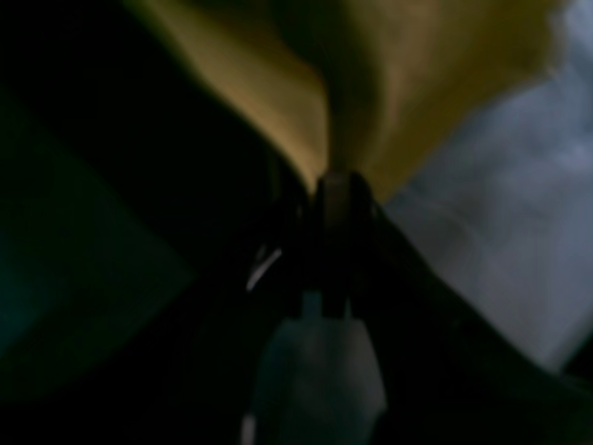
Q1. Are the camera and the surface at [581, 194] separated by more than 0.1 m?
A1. Yep

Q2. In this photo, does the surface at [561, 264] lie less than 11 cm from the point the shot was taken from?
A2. Nope

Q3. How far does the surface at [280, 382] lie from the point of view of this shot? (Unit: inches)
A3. 4.9 in

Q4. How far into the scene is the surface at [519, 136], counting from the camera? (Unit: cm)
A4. 19.3 cm

